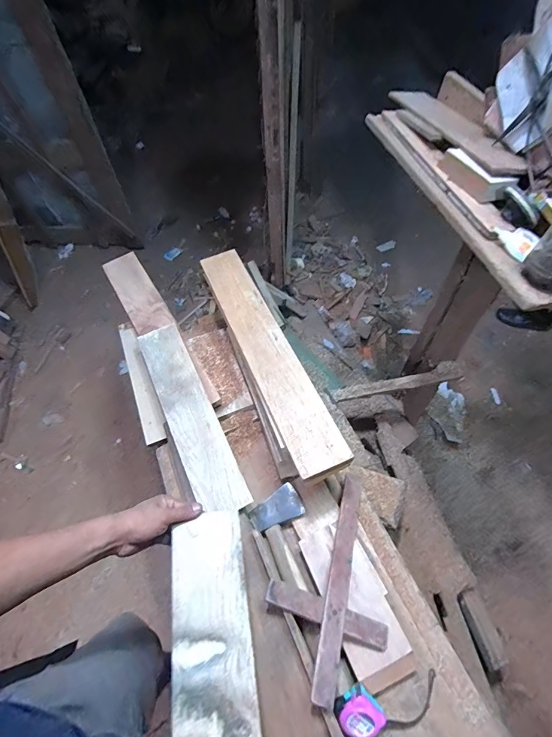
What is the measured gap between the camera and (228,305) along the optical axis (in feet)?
3.11

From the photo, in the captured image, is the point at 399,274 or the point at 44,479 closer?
the point at 44,479

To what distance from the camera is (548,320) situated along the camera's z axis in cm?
199.3

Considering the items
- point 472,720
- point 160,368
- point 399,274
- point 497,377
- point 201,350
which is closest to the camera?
point 472,720

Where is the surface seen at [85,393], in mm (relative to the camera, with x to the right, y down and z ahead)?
(-943, 123, 1800)

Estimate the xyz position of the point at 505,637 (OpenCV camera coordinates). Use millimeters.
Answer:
(831, 974, 1317)

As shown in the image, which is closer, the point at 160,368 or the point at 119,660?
the point at 119,660

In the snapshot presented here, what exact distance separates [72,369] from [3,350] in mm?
370

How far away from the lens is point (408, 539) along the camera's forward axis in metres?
1.11

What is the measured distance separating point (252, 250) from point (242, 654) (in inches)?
72.84

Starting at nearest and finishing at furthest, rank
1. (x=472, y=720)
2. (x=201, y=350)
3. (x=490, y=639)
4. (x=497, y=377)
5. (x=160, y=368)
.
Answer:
(x=472, y=720), (x=160, y=368), (x=201, y=350), (x=490, y=639), (x=497, y=377)

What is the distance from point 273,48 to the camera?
1.07 m

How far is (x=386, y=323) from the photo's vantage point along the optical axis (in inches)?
79.74

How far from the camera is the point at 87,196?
215.1 cm

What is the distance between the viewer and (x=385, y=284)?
2.19 metres

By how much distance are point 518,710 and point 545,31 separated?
1.79m

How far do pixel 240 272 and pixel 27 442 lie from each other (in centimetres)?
134.4

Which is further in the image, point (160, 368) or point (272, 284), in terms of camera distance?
point (272, 284)

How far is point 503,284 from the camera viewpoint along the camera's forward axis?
21.45 inches

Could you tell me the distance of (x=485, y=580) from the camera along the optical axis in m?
1.44

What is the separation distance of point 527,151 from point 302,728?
39.44 inches

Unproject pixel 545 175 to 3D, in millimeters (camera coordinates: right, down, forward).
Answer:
(451, -322, 610)

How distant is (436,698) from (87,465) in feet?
4.82
